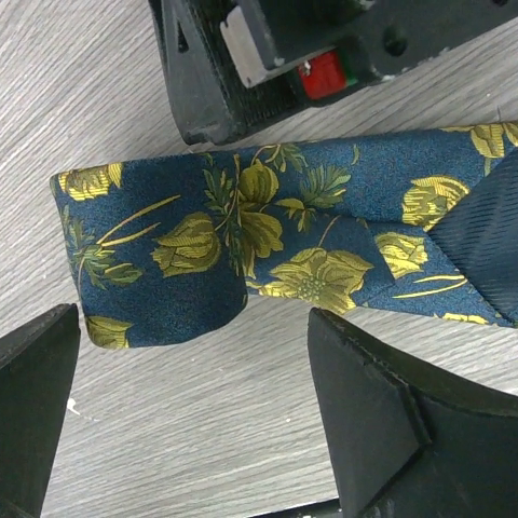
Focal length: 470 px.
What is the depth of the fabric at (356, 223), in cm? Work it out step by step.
Physical span ~ 5.9 cm
Edges: (348, 138), (364, 306)
Span in pixels = sqrt((364 - 348)**2 + (306 - 138)**2) = 169 px
Depth = focal length * physical span / span in pixels = 470 * 5.9 / 169 = 16.4 cm
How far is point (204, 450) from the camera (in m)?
0.245
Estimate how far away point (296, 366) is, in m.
0.209
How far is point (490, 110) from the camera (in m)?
0.152
